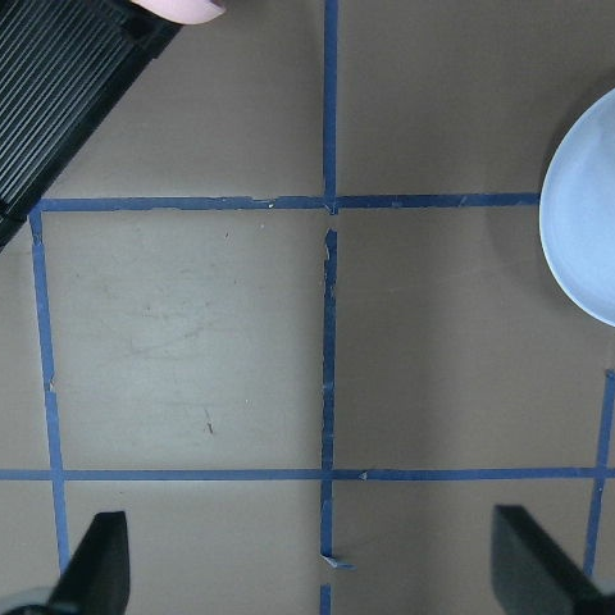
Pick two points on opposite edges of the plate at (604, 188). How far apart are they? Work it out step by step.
Actual size ≈ 16.8 cm
Opposite edges: (602, 99), (602, 319)
Size in pixels = 319 - 99 = 220 px
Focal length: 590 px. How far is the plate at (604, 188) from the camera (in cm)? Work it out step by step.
Distance = focal length · actual size / size in pixels = 590 · 16.8 / 220 = 45.1 cm
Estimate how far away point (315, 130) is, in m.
0.465
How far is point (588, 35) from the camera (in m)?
0.447
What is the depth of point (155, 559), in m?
0.551
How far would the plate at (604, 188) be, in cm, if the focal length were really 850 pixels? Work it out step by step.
Distance = focal length · actual size / size in pixels = 850 · 16.8 / 220 = 64.9 cm
